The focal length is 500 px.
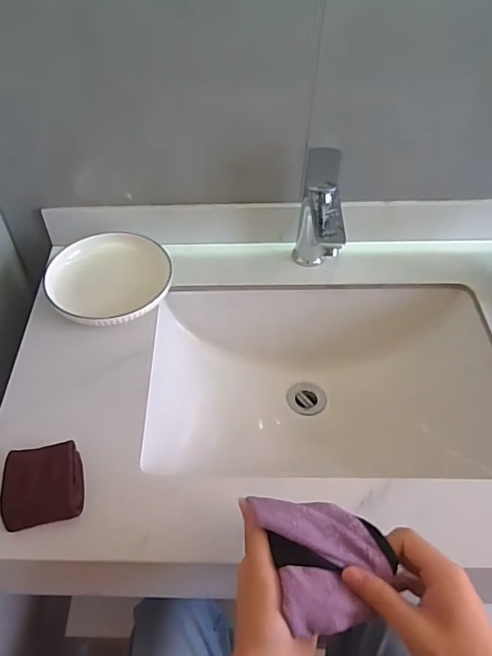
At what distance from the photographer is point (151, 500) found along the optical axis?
0.519m

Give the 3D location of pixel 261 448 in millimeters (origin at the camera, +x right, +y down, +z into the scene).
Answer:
(20, 159, 635)

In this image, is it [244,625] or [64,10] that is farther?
[64,10]

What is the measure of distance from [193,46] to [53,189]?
0.289 metres

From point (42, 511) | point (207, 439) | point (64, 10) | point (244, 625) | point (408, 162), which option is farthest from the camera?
point (408, 162)

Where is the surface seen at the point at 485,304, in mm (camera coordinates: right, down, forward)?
(332, -28, 731)

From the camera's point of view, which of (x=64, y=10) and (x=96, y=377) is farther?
(x=64, y=10)

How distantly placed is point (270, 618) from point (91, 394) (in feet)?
1.167

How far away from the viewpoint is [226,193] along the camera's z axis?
863 millimetres

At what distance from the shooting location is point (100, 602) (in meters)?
0.830

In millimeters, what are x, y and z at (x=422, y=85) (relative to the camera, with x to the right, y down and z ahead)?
(273, -374, 858)

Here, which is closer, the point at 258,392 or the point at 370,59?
the point at 258,392

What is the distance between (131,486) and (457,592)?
1.084 feet

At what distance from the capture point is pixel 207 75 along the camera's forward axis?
0.787 metres

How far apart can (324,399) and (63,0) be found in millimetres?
653

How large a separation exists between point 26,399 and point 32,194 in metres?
0.338

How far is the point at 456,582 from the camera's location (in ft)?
1.131

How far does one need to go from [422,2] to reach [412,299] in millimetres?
426

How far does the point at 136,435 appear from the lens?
56.6 centimetres

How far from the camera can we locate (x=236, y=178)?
852mm

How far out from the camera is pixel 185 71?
783 millimetres

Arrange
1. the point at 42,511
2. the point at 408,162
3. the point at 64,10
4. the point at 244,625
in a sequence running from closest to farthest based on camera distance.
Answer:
the point at 244,625
the point at 42,511
the point at 64,10
the point at 408,162

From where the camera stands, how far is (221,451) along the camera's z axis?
23.67 inches
